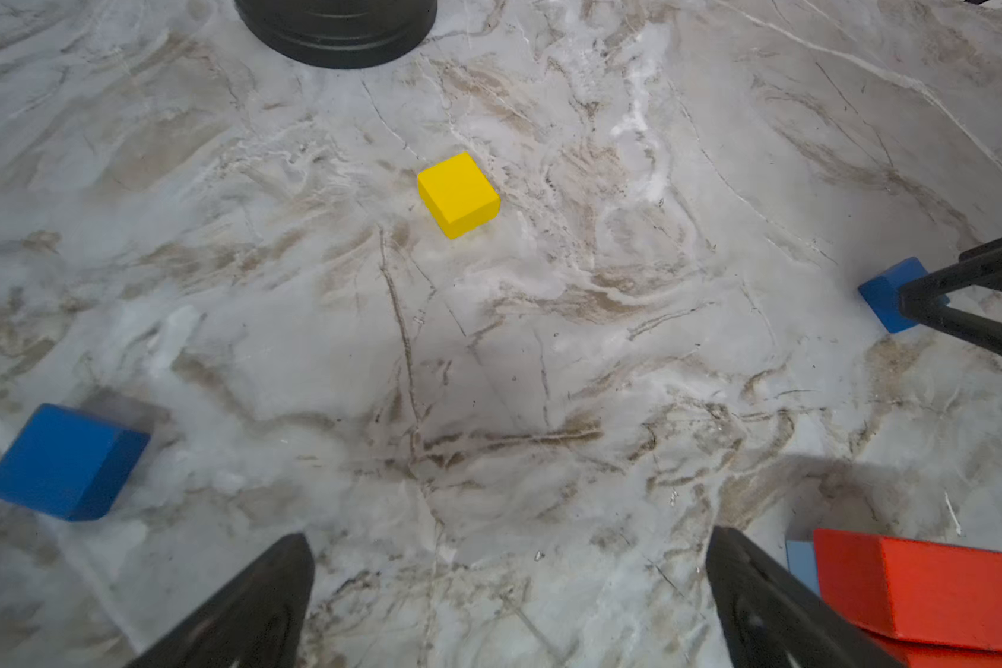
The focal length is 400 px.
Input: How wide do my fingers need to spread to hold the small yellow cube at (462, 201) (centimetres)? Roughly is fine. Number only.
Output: 3
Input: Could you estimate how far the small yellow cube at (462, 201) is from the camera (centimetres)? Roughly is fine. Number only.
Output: 19
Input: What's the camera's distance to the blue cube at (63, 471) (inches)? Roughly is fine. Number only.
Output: 5
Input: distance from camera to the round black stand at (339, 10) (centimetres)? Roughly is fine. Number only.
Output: 22
